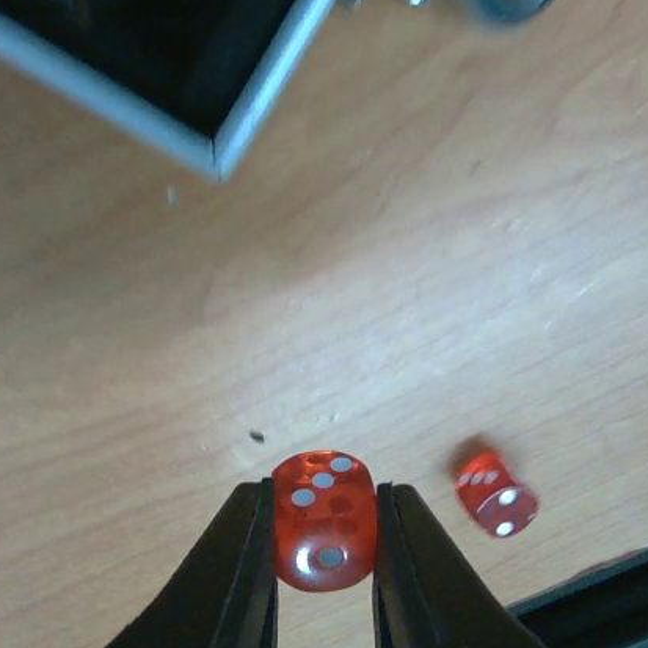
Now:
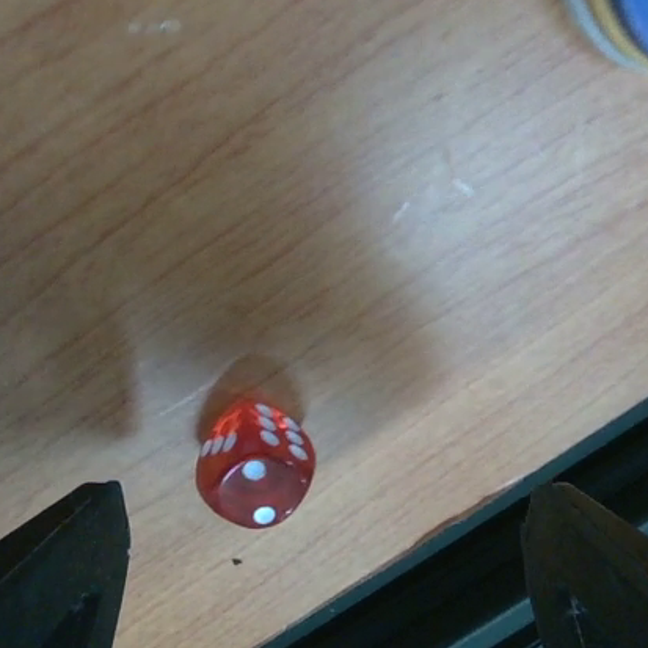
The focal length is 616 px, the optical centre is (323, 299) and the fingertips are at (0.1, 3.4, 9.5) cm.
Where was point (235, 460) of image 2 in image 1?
[497, 488]
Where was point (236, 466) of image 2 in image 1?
[497, 492]
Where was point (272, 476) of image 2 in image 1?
[518, 503]
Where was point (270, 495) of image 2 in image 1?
[514, 515]
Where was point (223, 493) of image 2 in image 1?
[481, 509]
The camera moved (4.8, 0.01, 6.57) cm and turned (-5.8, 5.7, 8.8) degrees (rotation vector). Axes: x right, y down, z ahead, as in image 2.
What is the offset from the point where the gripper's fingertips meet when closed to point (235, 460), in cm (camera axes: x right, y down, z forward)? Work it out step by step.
Match in image 1: (497, 488)
Lens distortion: small
With the camera's turn undone = (497, 488) rotated by (5.8, -5.7, -8.8) degrees = (450, 395)
Disparity in x = 450 − 235 = 215 px
Pixels from centre = 450 − 323 = 127 px
Depth = (focal length × move right − pixels from centre × move ahead) ÷ disparity = (616 × 4.8 − 127 × 6.57) ÷ 215 = (2956.8 − 834.39) ÷ 215 = 2122.41 ÷ 215 = 9.9 cm
Right of the camera = (x − centre x) × depth ÷ focal length = (235 − 323) × 9.9 ÷ 616 = -1.4 cm
Down from the camera = (y − centre y) × depth ÷ focal length = (460 − 299) × 9.9 ÷ 616 = 2.6 cm
Offset = (right, down, depth) − fingertips = (-1.4, 2.6, 9.9) − (0.1, 3.4, 9.5) = (-1.5, -0.8, 0.4) cm
Between the fingers? maybe
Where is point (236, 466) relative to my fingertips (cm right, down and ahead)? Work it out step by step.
Match in image 1: (497, 492)
Lens distortion: small
With the camera's turn undone = (497, 492) rotated by (5.8, -5.7, -8.8) degrees = (451, 399)
Disparity in x = 451 − 236 = 215 px
Pixels from centre = 451 − 323 = 128 px
Depth = (focal length × move right − pixels from centre × move ahead) ÷ disparity = (616 × 4.8 − 128 × 6.57) ÷ 215 = (2956.8 − 840.96) ÷ 215 = 2115.84 ÷ 215 = 9.8 cm
Right of the camera = (x − centre x) × depth ÷ focal length = (236 − 323) × 9.8 ÷ 616 = -1.4 cm
Down from the camera = (y − centre y) × depth ÷ focal length = (466 − 299) × 9.8 ÷ 616 = 2.7 cm
Offset = (right, down, depth) − fingertips = (-1.4, 2.7, 9.8) − (0.1, 3.4, 9.5) = (-1.5, -0.7, 0.3) cm
Between the fingers? maybe
